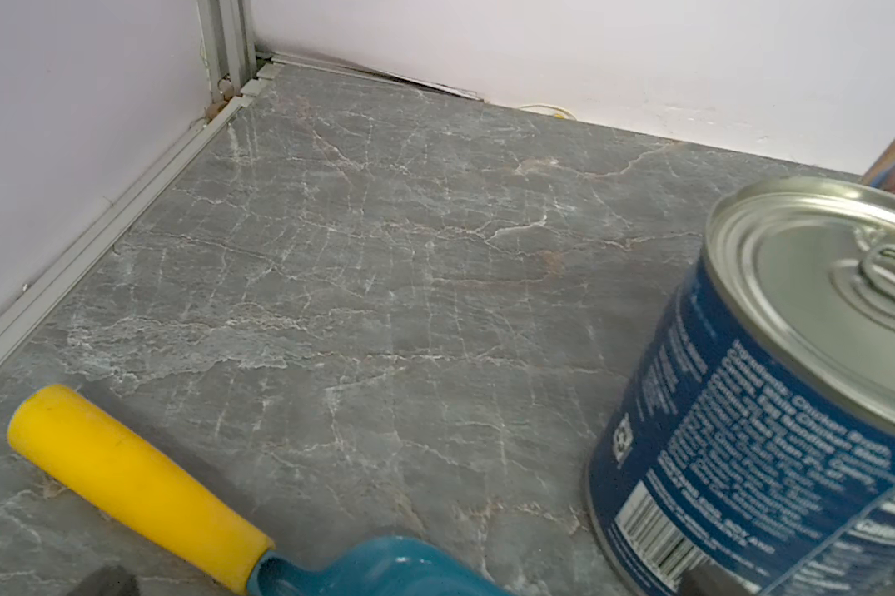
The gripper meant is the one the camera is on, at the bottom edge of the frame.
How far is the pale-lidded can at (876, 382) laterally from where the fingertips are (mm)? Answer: Probably 98 millimetres right.
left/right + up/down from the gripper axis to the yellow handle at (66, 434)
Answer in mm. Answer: Shift 113 millimetres left and 44 millimetres down.
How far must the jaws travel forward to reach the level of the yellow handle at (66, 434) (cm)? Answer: Something like 8.6 centimetres.
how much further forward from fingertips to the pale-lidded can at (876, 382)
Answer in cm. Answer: About 3.1 centimetres, forward only.
